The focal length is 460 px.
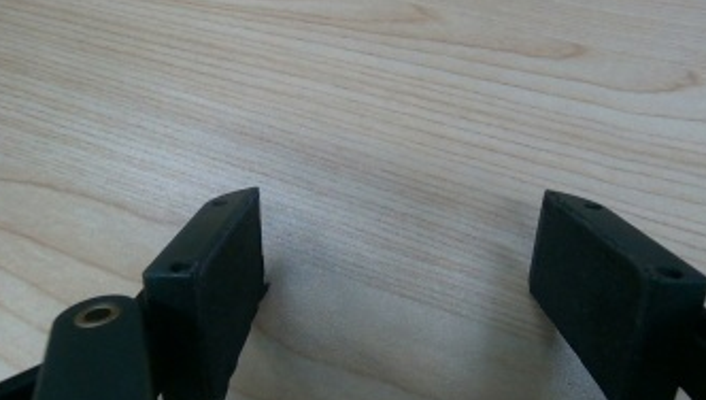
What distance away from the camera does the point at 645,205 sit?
116 mm

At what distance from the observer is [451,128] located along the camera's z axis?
0.420ft

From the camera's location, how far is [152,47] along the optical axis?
144 millimetres

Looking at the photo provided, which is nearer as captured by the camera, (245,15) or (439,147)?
(439,147)

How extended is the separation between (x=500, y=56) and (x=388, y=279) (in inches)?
3.18

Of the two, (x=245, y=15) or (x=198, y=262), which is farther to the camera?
(x=245, y=15)

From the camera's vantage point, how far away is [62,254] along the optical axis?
110mm

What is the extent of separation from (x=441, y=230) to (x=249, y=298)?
50mm

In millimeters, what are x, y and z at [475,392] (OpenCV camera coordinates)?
(25, 40, 94)

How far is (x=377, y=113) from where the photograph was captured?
131 millimetres

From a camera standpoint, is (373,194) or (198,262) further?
(373,194)

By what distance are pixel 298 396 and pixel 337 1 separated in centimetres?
12.3

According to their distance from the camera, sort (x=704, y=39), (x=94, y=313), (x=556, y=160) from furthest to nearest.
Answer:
(x=704, y=39) > (x=556, y=160) > (x=94, y=313)

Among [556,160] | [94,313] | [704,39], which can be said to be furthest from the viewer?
[704,39]

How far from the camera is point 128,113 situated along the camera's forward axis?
0.131 m

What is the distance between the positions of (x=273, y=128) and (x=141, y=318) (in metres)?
0.077

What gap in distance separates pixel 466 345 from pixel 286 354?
39 mm

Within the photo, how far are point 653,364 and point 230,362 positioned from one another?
64mm

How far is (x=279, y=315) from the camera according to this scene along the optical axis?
102 mm

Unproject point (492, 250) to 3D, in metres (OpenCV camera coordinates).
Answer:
(0.033, 0.012, 0.110)

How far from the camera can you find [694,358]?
6.4cm

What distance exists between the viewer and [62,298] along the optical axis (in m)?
0.104

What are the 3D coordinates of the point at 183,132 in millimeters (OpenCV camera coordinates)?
(-47, -18, 128)
